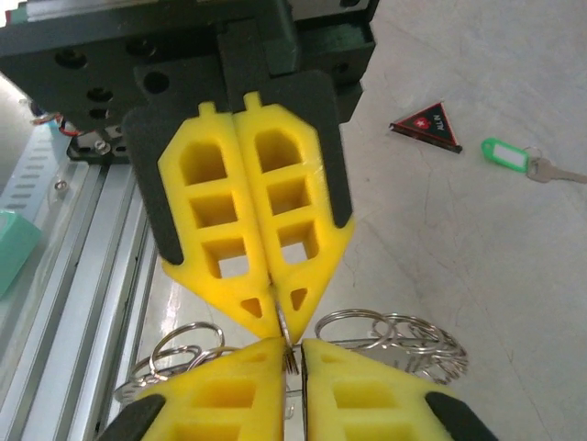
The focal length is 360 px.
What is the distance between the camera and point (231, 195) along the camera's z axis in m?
0.089

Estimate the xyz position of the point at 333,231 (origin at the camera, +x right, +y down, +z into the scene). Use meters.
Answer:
(0.012, 0.002, 0.095)

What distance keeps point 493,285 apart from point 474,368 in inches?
2.59

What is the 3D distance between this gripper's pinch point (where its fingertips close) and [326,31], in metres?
0.096

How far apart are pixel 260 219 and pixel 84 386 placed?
0.222m

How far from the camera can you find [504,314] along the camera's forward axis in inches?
10.09

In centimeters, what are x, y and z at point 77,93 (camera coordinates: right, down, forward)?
(-5.6, -3.4, 9.5)

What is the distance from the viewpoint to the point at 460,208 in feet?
0.997

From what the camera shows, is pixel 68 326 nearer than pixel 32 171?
Yes

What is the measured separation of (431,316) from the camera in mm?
257

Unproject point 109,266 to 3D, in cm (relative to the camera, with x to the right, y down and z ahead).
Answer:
(-14.0, 3.5, 28.0)

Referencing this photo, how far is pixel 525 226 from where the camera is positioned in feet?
0.964

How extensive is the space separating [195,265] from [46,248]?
0.261 m

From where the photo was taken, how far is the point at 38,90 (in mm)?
90

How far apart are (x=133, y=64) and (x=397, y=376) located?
0.095 meters

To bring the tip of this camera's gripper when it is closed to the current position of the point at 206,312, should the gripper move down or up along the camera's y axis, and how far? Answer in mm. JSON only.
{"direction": "down", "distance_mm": 31}

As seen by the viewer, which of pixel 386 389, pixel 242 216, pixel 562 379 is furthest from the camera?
pixel 562 379

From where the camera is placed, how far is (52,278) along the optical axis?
27.5cm

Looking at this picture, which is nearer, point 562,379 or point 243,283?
point 243,283

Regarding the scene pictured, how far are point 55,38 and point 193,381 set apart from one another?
82 mm

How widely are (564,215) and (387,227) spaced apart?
15.0 cm

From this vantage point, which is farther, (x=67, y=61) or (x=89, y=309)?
(x=89, y=309)

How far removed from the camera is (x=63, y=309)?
26.3 centimetres

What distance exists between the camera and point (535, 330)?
9.85 inches

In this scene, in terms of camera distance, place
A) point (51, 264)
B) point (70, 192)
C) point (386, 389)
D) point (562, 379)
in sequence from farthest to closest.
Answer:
point (70, 192), point (51, 264), point (562, 379), point (386, 389)

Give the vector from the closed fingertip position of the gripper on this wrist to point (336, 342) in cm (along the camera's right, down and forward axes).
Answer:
(3.0, 4.6, 14.9)

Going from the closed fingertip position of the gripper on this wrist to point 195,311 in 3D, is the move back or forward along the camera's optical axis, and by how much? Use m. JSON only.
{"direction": "forward", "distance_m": 0.167}
